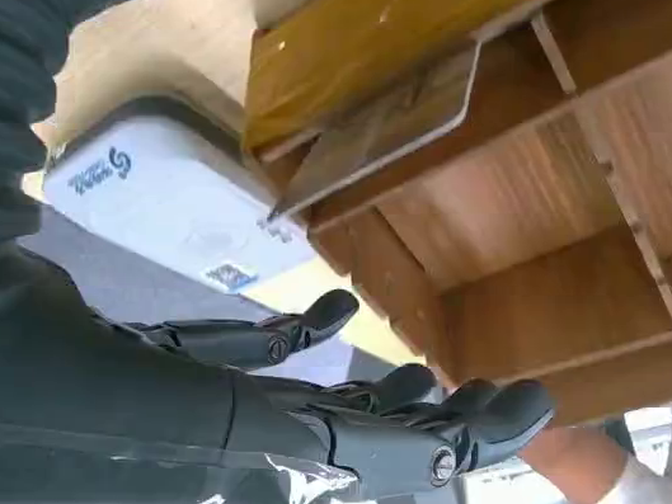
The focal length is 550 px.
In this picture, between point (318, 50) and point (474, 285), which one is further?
point (474, 285)

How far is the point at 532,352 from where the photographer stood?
229mm

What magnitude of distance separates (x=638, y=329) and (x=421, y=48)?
0.458ft

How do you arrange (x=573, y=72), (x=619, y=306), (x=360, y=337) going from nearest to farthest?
(x=573, y=72) → (x=619, y=306) → (x=360, y=337)

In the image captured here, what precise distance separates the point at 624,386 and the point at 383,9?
0.591ft

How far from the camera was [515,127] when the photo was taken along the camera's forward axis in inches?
6.22

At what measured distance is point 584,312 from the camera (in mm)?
222

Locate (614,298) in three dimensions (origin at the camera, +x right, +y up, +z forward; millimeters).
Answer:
(117, -20, 217)

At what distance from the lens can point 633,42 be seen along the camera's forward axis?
0.473 ft

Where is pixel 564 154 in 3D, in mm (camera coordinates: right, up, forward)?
(94, 41, 217)

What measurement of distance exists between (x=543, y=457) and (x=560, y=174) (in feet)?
1.857

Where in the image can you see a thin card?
(380,131)

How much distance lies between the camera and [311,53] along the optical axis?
187 millimetres

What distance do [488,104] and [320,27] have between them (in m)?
0.065

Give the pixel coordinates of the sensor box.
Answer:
(158, 193)

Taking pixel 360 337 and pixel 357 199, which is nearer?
pixel 357 199

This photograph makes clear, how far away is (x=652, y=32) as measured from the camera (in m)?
0.142

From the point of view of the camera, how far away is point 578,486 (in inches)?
26.39

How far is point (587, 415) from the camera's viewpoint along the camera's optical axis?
227mm
